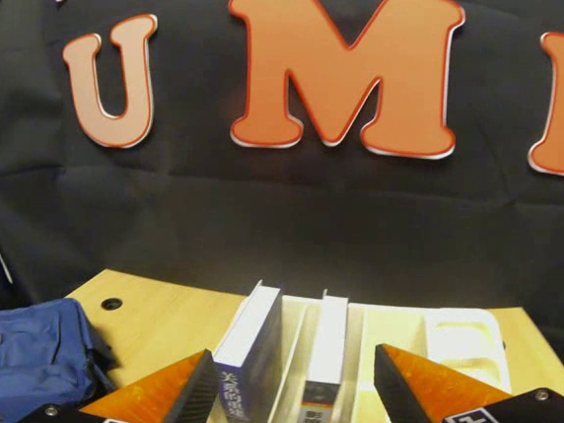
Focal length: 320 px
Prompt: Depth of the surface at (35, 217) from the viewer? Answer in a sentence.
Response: The estimated depth of the surface at (35, 217) from the camera is 64.6 centimeters.

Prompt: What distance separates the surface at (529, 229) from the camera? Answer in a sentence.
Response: From the lens, the surface at (529, 229) is about 46.8 centimeters away.

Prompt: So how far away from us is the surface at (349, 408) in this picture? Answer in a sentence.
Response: The surface at (349, 408) sits 36.6 centimeters from the camera.

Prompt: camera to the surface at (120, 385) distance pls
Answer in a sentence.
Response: The z-distance from the camera to the surface at (120, 385) is 40.6 centimeters.

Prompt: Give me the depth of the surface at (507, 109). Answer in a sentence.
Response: The distance from the camera to the surface at (507, 109) comes out to 38.9 centimeters.

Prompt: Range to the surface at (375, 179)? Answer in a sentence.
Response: The distance between the lens and the surface at (375, 179) is 49.8 centimeters.

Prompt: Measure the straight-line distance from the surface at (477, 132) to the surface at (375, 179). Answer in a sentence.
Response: The direct distance between the surface at (477, 132) and the surface at (375, 179) works out to 19.7 centimeters.

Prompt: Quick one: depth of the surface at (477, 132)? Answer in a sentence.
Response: The surface at (477, 132) is at a depth of 41.9 centimeters.

